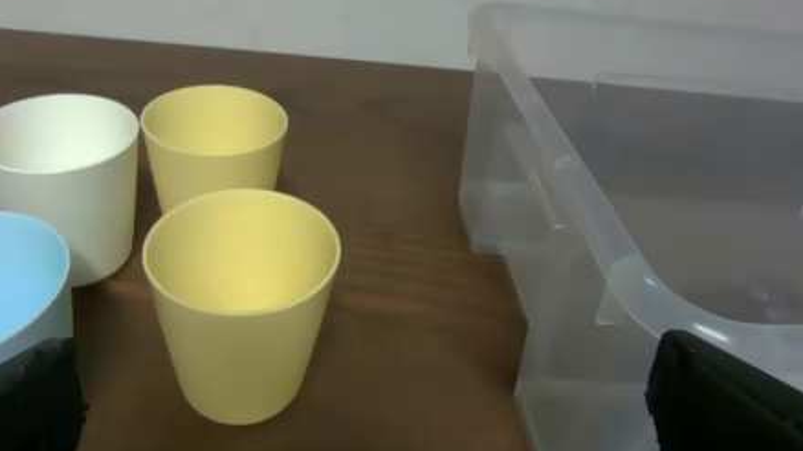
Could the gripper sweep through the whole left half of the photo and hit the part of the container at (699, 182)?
no
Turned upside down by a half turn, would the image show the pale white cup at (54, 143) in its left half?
no
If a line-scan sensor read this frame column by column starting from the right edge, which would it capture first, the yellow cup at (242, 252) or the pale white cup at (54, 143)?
the yellow cup
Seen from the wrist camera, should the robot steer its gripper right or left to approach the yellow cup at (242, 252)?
left
